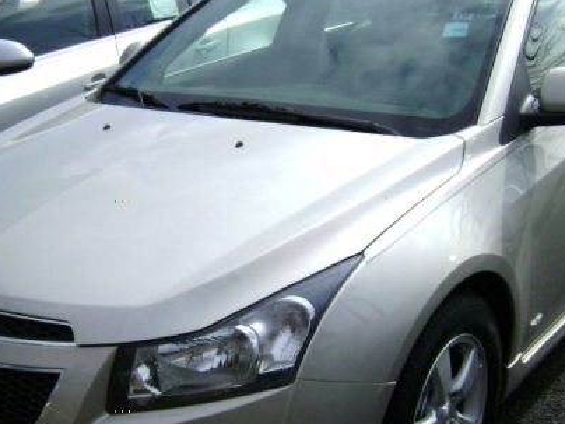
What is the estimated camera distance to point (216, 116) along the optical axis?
10.7 feet

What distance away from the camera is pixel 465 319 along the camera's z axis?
2.62 metres

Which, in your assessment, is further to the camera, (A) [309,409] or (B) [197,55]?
(B) [197,55]

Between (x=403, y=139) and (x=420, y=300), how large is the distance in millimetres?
666

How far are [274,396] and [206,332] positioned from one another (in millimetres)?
221

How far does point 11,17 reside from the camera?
196 inches

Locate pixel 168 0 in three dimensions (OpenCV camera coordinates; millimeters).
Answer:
(-708, -1310, 5908)

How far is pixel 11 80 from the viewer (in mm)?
4790

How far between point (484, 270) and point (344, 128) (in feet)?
2.17

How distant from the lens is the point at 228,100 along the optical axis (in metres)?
3.35

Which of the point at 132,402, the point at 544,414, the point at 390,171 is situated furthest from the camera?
the point at 544,414

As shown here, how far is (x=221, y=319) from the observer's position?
7.29 ft

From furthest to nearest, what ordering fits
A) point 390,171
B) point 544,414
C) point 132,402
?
point 544,414
point 390,171
point 132,402

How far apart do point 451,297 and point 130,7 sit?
3.62 meters

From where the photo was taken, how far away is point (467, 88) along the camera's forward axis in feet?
9.97

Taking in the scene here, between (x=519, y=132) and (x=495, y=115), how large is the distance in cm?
12

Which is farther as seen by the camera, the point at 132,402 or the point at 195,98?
the point at 195,98

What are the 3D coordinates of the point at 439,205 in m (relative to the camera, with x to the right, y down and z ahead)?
(0.44, -0.02, 2.63)

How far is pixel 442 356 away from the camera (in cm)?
258

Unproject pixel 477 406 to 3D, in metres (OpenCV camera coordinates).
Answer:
(0.60, 0.59, 2.85)

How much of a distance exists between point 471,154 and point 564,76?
1.38 ft

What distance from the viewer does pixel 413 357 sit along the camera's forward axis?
2.41 metres
